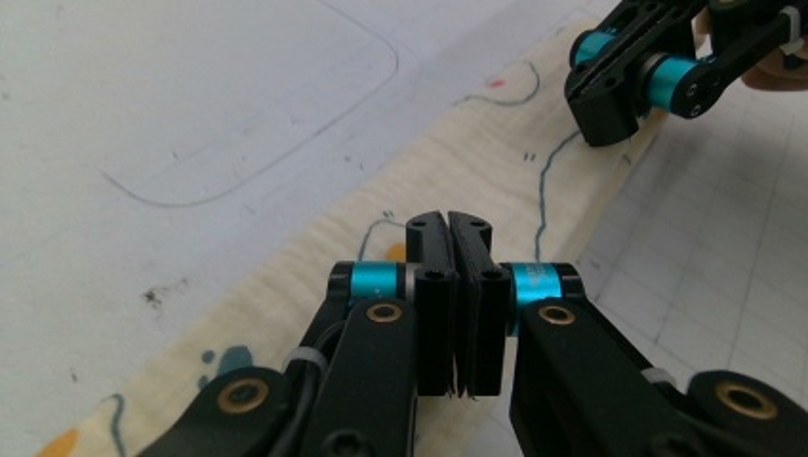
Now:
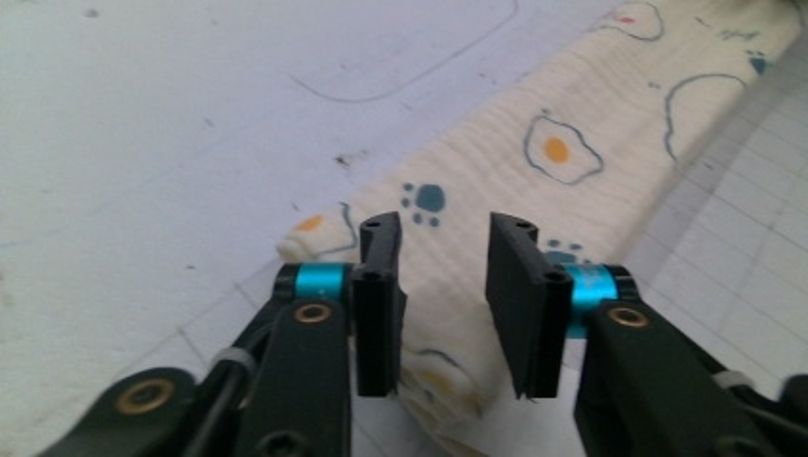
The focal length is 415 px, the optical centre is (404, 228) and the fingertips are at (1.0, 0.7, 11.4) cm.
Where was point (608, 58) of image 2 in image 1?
[471, 136]
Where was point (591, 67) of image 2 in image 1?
[451, 152]
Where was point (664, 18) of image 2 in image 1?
[540, 72]
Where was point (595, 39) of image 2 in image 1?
[456, 115]
